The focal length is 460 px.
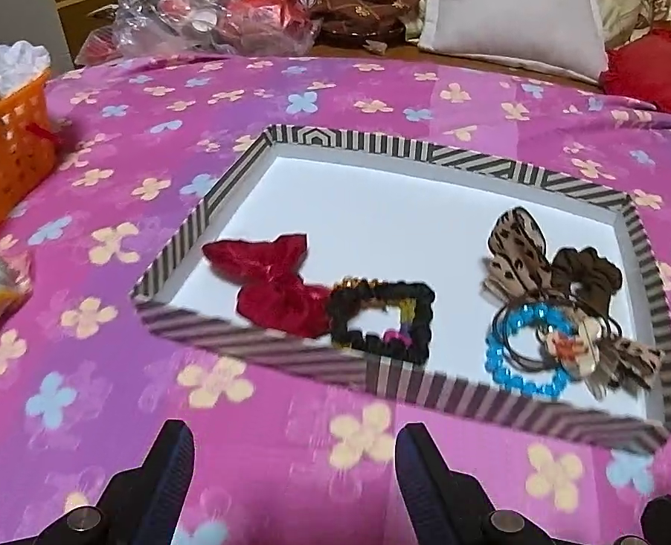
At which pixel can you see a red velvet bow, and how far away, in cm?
(277,281), 27.9 cm

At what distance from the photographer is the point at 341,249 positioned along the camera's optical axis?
1.092 ft

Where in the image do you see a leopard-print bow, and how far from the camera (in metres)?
[518, 259], 0.276 metres

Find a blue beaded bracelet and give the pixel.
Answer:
(526, 363)

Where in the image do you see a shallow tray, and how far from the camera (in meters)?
(269, 359), 0.252 meters

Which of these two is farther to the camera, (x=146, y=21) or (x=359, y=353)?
(x=146, y=21)

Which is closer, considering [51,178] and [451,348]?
[451,348]

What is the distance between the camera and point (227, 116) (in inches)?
20.57

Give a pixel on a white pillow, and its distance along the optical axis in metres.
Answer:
[515, 6], 0.777 metres

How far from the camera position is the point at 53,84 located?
631 mm

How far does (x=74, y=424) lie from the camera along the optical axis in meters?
0.230

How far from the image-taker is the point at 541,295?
10.66 inches

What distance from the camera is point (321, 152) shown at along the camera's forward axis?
16.29 inches

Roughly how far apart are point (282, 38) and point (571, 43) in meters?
0.575

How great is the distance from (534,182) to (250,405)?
294mm

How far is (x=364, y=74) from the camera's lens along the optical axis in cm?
62.6

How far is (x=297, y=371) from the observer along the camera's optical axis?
252 mm

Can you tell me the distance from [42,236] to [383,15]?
728mm

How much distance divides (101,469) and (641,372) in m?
0.316

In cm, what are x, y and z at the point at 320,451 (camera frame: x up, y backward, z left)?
(-9.2, -22.4, 0.7)

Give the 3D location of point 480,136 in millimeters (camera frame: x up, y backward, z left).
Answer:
(143, -449, -151)

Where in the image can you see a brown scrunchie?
(589, 273)

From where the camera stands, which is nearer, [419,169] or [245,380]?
[245,380]
